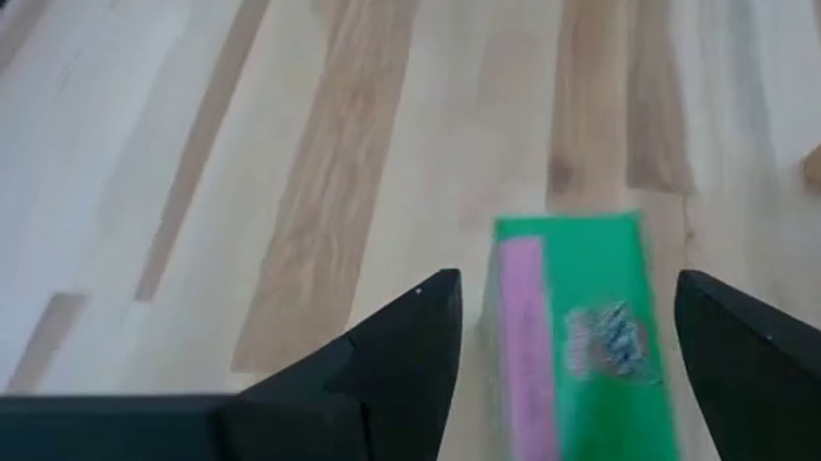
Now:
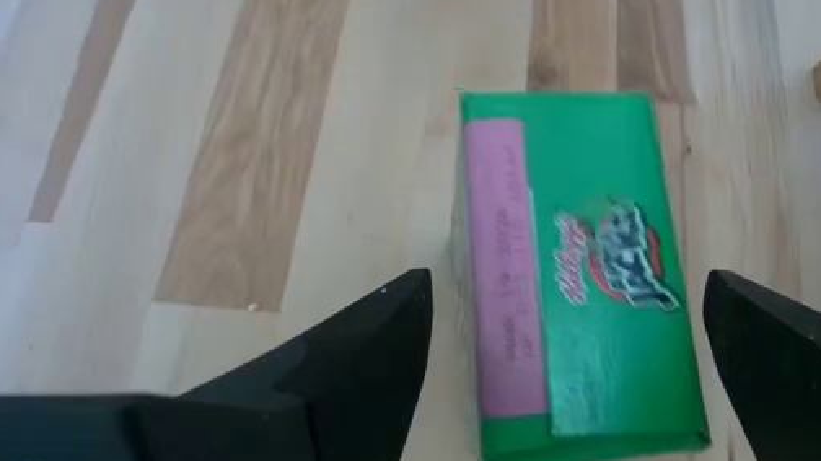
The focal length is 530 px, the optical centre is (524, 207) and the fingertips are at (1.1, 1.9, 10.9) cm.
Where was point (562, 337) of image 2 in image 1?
[569, 406]
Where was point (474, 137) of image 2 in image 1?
[505, 252]
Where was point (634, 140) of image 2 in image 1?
[628, 254]
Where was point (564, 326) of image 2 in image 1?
[571, 397]
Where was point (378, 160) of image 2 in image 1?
[420, 248]
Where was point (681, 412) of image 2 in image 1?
out of view
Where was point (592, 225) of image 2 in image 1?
[596, 317]
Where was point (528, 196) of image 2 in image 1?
[546, 295]
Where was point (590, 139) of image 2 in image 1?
[594, 251]
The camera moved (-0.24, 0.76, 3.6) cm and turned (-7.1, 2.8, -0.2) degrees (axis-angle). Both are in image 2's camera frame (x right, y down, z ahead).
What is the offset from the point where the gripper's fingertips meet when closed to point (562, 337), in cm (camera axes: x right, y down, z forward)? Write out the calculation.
In image 1: (569, 406)
Lens distortion: small
With the camera's turn undone = (569, 406) rotated by (7.1, -2.8, 0.2) degrees = (541, 334)
Disparity in x = 541 - 562 = -21 px
Pixels from centre = 541 - 524 = 17 px
Depth = (focal length · move right - pixels from centre · move ahead) / disparity = (530 · (-0.24) - 17 · 3.6) / (-21) = (-127.2 - 61.2) / (-21) = -188.4 / (-21) = 9.0 cm
Right of the camera = (x - centre x) · depth / focal length = (562 - 524) · 9.0 / 530 = 0.6 cm
Down from the camera = (y - centre y) · depth / focal length = (337 - 207) · 9.0 / 530 = 2.2 cm
Offset = (right, down, depth) - fingertips = (0.6, 2.2, 9.0) - (1.1, 1.9, 10.9) = (-0.5, 0.3, -1.9) cm
Between the fingers? yes
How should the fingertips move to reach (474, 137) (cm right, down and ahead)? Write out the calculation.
In image 1: (505, 252)
Lens distortion: small
With the camera's turn undone = (505, 252) rotated by (7.1, -2.8, 0.2) degrees = (479, 186)
Disparity in y = 186 - 137 = 49 px
Pixels from centre = 186 - 207 = -21 px
Depth = (focal length · move down - pixels from centre · move ahead) / disparity = (530 · 0.76 - (-21) · 3.6) / 49 = (402.8 - (-75.6)) / 49 = 478.4 / 49 = 9.8 cm
Right of the camera = (x - centre x) · depth / focal length = (474 - 524) · 9.8 / 530 = -0.9 cm
Down from the camera = (y - centre y) · depth / focal length = (137 - 207) · 9.8 / 530 = -1.3 cm
Offset = (right, down, depth) - fingertips = (-0.9, -1.3, 9.8) - (1.1, 1.9, 10.9) = (-2.0, -3.2, -1.1) cm
Between the fingers? no
